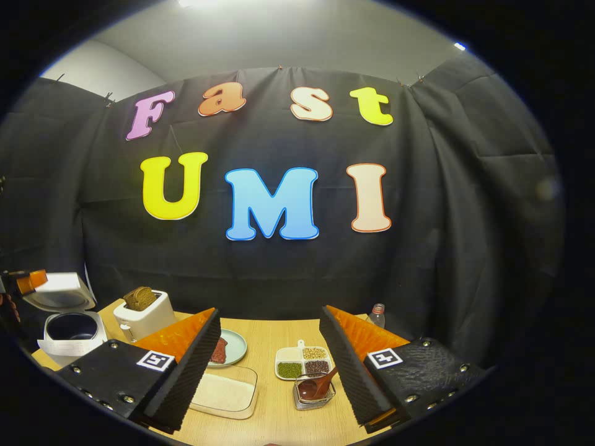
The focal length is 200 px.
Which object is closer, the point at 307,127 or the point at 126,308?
the point at 126,308

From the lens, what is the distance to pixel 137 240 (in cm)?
66.0

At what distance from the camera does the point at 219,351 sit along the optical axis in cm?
45.5

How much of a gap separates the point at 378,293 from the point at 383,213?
39.3cm

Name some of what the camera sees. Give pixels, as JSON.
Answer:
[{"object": "rice tray", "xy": [224, 391]}, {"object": "chopstick holder", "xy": [313, 396]}]

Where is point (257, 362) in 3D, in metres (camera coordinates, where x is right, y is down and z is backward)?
(-0.097, 0.461, -0.437)

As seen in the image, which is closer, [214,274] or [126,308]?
[126,308]

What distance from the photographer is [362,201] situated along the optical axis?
77.0cm

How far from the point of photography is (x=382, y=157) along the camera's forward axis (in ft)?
2.593

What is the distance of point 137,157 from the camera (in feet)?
2.097

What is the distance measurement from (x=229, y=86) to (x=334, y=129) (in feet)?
1.864

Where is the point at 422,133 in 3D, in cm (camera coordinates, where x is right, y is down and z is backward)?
(67.5, -52.2, -79.0)

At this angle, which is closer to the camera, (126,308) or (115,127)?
(126,308)

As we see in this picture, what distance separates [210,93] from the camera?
0.699 metres

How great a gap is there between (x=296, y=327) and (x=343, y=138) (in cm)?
87.4

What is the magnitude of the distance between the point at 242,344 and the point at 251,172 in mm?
700

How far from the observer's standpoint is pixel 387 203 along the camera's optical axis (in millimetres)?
782

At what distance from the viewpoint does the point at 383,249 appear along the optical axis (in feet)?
2.553
